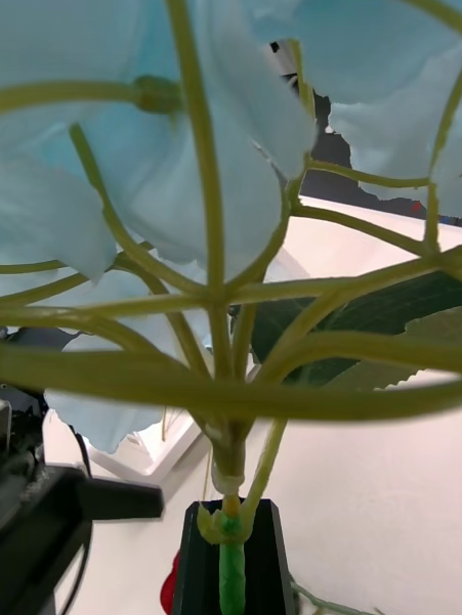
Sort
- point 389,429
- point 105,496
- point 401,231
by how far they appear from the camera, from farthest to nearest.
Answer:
point 401,231
point 389,429
point 105,496

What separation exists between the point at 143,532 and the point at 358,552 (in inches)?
11.44

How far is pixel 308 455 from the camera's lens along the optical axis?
43.3 centimetres

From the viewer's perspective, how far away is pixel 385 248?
544 mm

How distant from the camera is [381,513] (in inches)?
13.98

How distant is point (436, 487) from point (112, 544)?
1.402ft

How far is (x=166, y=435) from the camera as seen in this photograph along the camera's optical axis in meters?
0.59

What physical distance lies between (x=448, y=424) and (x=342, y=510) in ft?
0.41

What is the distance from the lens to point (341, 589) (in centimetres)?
33.9

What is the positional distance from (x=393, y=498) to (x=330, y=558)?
0.08m

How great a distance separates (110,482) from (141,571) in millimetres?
278

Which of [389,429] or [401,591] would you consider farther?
[389,429]

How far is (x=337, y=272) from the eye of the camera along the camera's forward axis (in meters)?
0.57

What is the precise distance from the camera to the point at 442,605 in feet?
0.96

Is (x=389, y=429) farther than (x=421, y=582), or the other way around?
(x=389, y=429)

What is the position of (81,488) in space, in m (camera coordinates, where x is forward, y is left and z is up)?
(0.273, 0.103, -0.125)

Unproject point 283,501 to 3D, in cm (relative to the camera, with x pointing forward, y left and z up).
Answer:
(42.0, -5.5, -20.5)

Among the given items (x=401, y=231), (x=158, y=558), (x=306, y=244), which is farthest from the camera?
(x=306, y=244)

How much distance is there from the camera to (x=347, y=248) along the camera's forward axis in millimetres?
589

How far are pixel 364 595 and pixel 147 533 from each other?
29.1 centimetres

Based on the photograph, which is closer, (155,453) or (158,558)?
(158,558)

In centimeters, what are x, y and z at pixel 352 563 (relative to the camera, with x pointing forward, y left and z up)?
(34.5, -10.6, -22.3)

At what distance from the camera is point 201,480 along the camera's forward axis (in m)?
0.51
